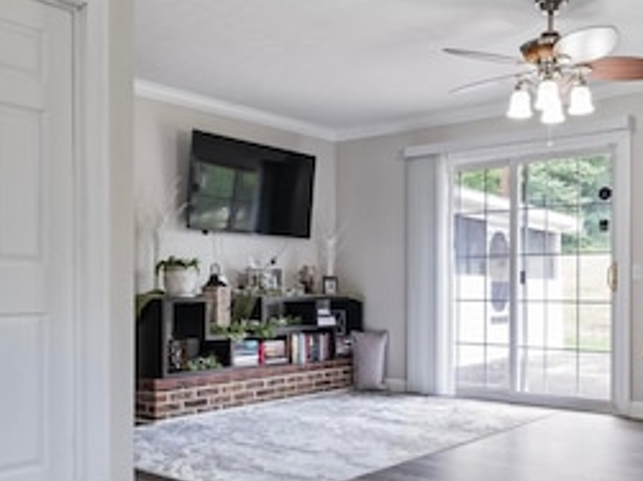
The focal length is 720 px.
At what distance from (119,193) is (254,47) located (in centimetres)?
195

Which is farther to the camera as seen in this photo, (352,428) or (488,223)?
(488,223)

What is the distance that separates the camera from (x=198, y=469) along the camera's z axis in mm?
3776

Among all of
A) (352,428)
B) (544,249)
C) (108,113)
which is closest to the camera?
(108,113)

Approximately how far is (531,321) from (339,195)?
2321 millimetres

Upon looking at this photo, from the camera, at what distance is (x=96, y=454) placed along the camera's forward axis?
3.00 meters

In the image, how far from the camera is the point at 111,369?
3084 mm

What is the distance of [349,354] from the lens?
6.68 m

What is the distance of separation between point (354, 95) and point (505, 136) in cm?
126

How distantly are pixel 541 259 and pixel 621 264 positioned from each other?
2.46ft

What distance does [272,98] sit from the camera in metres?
6.03

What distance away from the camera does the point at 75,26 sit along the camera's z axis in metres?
3.17

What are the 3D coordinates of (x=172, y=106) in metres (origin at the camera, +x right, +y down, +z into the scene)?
(-1.11, -1.02, 6.01)

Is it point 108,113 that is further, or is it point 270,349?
point 270,349

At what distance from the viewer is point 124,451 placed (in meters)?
3.11

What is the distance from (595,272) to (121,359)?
3683 mm

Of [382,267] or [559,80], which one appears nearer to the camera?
[559,80]

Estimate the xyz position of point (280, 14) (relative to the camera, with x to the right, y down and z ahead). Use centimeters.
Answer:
(-19, -124, 420)

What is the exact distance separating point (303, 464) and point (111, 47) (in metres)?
2.20

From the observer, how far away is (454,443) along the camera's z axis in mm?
4194

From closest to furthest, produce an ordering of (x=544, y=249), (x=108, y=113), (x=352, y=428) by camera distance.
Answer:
(x=108, y=113), (x=352, y=428), (x=544, y=249)

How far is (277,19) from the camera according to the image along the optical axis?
4.28 meters

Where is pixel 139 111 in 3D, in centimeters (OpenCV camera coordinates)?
(-131, -94, 580)
